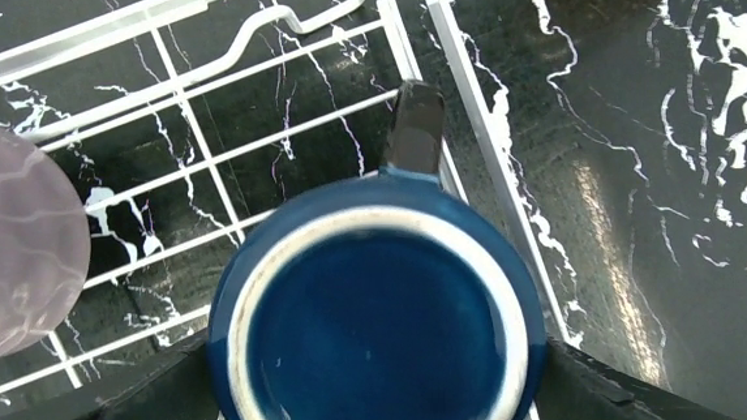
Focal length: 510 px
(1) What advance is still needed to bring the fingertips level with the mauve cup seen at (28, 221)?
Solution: Approx. 0.033m
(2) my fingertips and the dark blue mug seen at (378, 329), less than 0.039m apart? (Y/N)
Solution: Y
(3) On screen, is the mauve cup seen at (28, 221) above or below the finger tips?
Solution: Above
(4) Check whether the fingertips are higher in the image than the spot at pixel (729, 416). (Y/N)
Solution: Y
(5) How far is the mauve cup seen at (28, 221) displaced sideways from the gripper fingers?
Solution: Left by 0.113m
